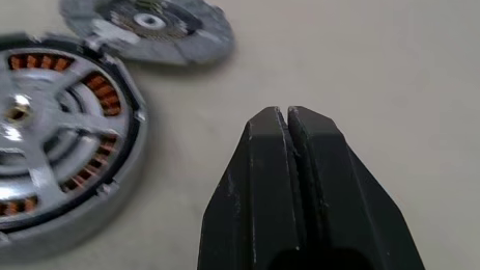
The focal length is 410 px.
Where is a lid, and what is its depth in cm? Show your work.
Location: (147, 21)
Endpoints: (60, 5), (232, 37)
Size in pixels = √((232 − 60)² + (37 − 5)²) = 175 px
Physical size ≈ 8.9 cm
Distance = focal length × physical size / size in pixels = 410 × 8.9 / 175 = 20.9 cm
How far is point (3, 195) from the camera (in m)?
0.133
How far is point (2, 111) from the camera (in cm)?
15.2
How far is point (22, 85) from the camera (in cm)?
16.2
